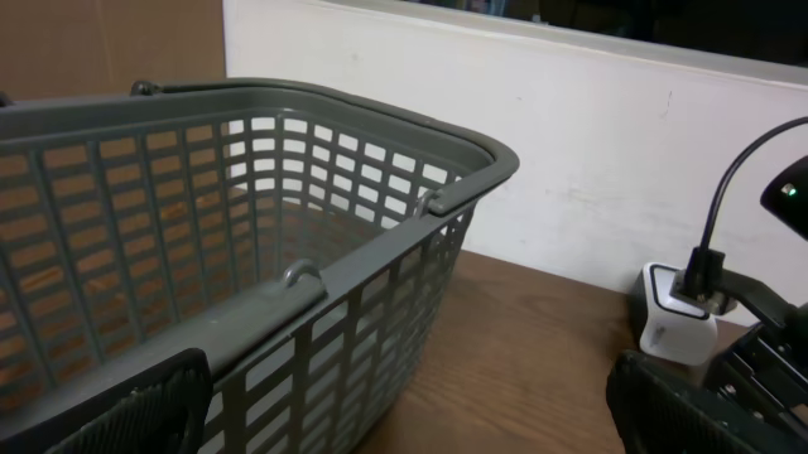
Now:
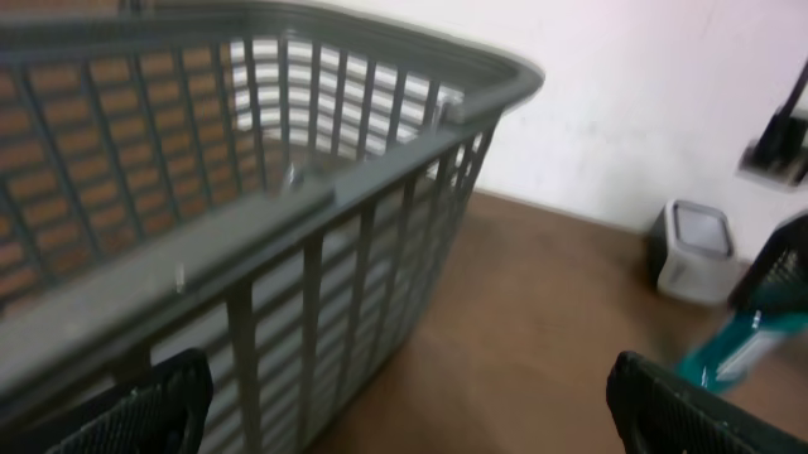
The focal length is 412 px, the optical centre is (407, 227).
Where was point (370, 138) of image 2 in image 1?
[359, 208]
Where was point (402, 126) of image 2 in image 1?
[389, 199]
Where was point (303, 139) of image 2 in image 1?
[295, 205]
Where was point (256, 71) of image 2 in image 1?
[254, 144]
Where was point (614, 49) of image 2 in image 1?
[586, 125]
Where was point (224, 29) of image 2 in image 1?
[225, 108]
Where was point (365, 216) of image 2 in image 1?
[352, 300]
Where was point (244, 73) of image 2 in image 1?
[242, 147]
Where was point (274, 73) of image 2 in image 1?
[270, 147]
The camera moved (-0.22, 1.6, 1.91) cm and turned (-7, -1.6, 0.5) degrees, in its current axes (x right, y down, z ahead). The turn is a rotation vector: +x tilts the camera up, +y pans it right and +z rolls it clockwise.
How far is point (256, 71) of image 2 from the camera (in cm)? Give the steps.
Same point in image 1: (254, 144)
Lens distortion: small
Corrected for the turn = (254, 144) rotated by (7, 1.6, -0.5) degrees = (261, 93)
Disparity in y = 93 - 71 = 22 px
Pixels from centre = 93 - 227 = -134 px
Depth = (focal length × move down - pixels from centre × move ahead) / disparity = (412 × 1.6 - (-134) × 1.91) / 22 = (659.2 - (-255.94)) / 22 = 915.14 / 22 = 41.6 cm
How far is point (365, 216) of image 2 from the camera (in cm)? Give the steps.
Same point in image 1: (352, 300)
Lens distortion: small
Corrected for the turn = (352, 300) rotated by (7, 1.6, -0.5) degrees = (365, 249)
Disparity in y = 249 - 216 = 33 px
Pixels from centre = 249 - 227 = 22 px
Depth = (focal length × move down - pixels from centre × move ahead) / disparity = (412 × 1.6 - 22 × 1.91) / 33 = (659.2 - 42.02) / 33 = 617.18 / 33 = 18.7 cm
